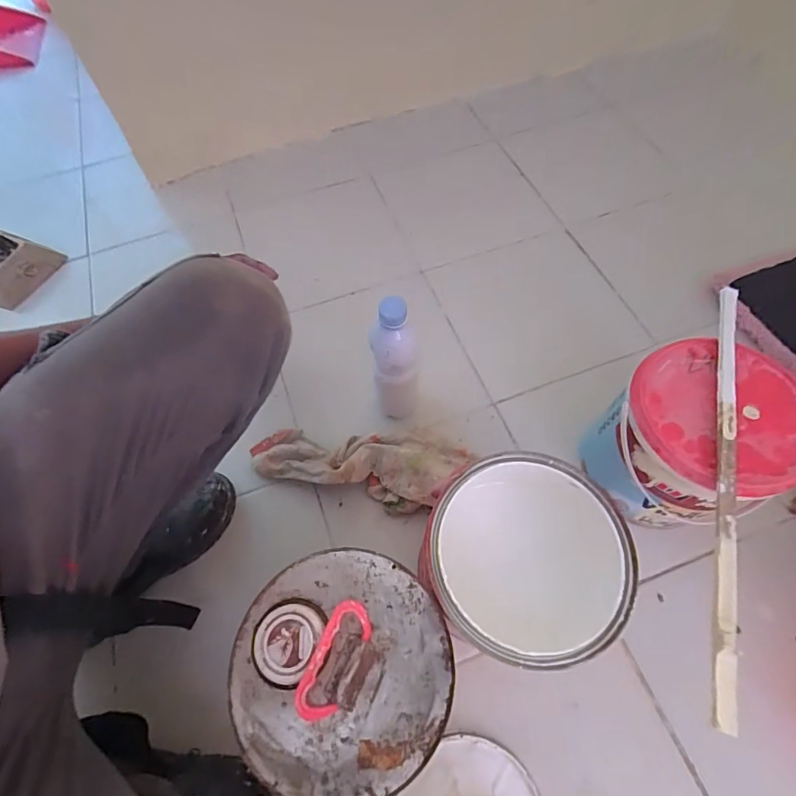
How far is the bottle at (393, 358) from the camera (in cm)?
60.7
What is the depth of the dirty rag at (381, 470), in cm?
64.3
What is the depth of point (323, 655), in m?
0.341
